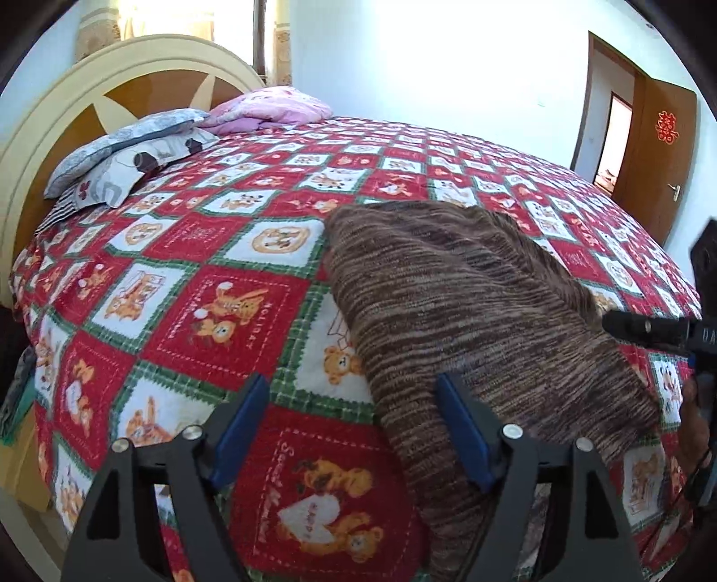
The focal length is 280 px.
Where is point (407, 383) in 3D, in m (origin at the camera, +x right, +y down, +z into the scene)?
(0.024, 0.033, 0.112)

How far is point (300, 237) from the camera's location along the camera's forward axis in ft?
0.754

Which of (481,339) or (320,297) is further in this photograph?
(320,297)

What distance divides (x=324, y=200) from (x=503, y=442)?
29.8 cm

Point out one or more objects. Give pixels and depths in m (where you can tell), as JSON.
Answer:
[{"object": "headboard", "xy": [67, 117]}, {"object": "brown knit garment", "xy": [471, 305], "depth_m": 0.138}, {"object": "teddy-bear quilt", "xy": [223, 313], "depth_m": 0.162}]

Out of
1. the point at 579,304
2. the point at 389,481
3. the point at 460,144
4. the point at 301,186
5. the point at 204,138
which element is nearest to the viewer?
the point at 389,481

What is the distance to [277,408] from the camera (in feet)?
0.403

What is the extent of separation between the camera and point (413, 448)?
0.095m

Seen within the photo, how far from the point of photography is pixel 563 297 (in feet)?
0.507

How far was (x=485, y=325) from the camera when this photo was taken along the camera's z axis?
0.429 ft

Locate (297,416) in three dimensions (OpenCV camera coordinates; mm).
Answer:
(-25, 53, 121)

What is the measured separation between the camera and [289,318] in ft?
0.534

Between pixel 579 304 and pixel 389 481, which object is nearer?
pixel 389 481

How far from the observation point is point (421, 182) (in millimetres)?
400

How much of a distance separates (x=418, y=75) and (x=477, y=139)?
37.54 inches

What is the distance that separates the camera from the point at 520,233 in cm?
20.2

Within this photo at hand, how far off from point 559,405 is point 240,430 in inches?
5.66

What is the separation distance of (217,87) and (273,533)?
148.7 centimetres
